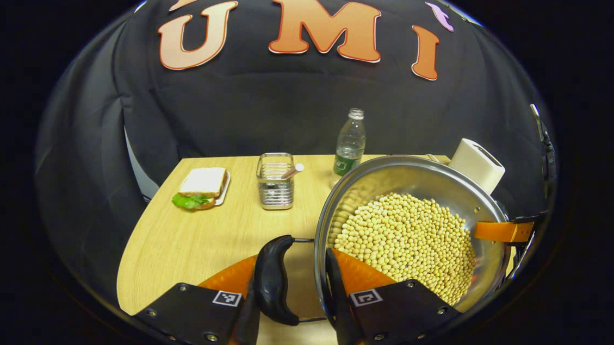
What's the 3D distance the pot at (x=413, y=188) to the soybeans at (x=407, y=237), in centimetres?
about 8.3 centimetres
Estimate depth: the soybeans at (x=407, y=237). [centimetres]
about 17.6 centimetres
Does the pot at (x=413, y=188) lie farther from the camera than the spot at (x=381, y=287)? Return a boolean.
true
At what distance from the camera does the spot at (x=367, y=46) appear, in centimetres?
about 31.3 centimetres
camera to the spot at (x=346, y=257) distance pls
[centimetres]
about 11.4 centimetres
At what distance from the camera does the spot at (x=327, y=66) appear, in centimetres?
about 36.7 centimetres
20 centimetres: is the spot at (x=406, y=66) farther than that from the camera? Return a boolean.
true
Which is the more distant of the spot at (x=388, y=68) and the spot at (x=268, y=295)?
the spot at (x=388, y=68)
